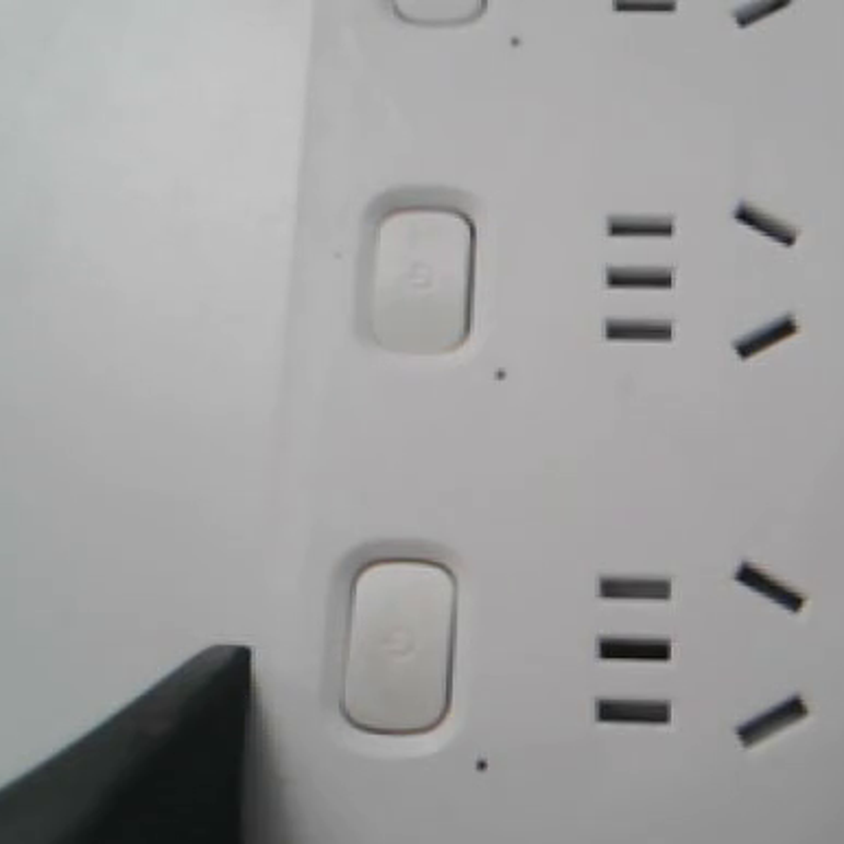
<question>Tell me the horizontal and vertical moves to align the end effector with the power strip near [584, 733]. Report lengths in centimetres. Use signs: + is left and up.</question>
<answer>[0.1, 1.4]</answer>
